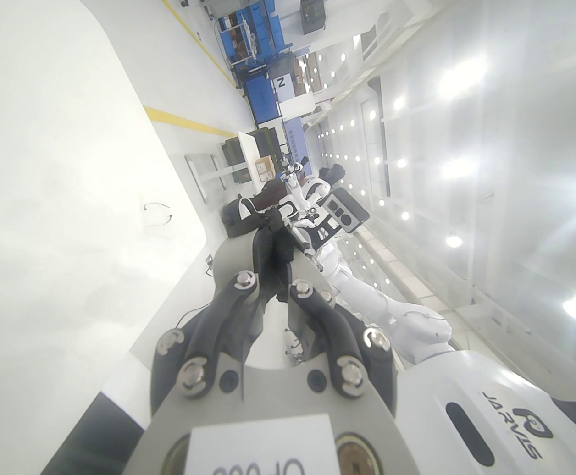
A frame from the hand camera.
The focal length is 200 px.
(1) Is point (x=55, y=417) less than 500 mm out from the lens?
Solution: Yes
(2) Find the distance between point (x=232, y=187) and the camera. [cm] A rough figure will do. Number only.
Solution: 320
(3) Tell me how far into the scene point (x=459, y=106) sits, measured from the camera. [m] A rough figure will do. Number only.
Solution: 4.15
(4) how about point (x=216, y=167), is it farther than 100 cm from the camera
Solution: Yes
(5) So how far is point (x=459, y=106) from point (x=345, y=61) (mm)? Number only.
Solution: 4047
